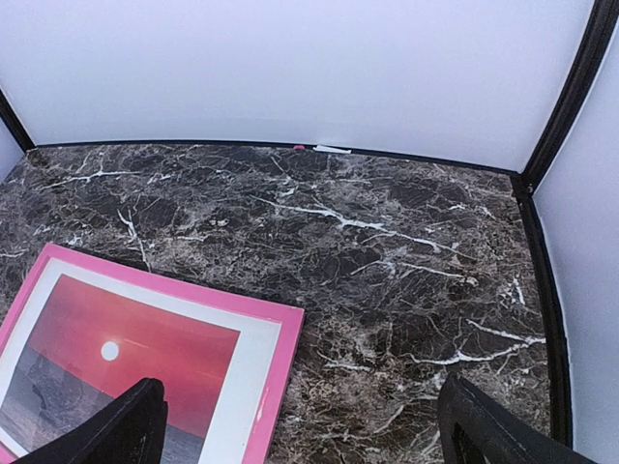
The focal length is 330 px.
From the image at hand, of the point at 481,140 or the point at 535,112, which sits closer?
the point at 535,112

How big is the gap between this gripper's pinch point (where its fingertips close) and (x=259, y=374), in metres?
0.253

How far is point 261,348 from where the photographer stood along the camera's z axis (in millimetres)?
337

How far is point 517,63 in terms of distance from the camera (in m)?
0.370

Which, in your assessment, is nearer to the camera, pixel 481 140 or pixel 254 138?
pixel 481 140

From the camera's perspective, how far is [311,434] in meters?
0.293

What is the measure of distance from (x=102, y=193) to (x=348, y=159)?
0.435 m

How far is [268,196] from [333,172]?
0.357 feet

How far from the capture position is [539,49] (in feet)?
1.120

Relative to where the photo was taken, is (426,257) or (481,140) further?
(481,140)

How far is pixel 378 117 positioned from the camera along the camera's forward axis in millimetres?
506

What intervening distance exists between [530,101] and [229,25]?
47.8 cm

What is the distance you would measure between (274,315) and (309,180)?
22.9 centimetres

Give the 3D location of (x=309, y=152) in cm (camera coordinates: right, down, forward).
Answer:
(1.5, -13.4, 54.1)

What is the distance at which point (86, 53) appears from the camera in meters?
0.465

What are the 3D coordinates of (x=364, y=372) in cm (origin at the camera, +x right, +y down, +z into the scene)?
(6.8, 15.0, 33.0)

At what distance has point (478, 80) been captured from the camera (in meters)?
0.412

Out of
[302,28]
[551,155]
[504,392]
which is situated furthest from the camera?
[551,155]

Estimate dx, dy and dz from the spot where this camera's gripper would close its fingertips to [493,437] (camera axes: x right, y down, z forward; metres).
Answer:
(0.046, -0.003, -0.034)

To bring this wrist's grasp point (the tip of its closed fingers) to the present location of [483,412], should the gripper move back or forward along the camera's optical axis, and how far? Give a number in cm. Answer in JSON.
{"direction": "back", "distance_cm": 2.6}

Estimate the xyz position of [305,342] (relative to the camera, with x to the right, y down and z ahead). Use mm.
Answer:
(5, 122, 355)

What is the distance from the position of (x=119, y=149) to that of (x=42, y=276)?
30.5 centimetres

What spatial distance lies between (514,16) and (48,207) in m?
0.836

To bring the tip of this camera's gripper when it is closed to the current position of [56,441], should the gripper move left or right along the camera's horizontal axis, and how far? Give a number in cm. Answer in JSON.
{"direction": "left", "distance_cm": 5.7}

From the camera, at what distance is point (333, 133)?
548 millimetres

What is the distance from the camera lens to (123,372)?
0.327m

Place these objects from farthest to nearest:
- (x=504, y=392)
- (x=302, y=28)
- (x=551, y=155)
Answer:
(x=551, y=155) > (x=302, y=28) > (x=504, y=392)
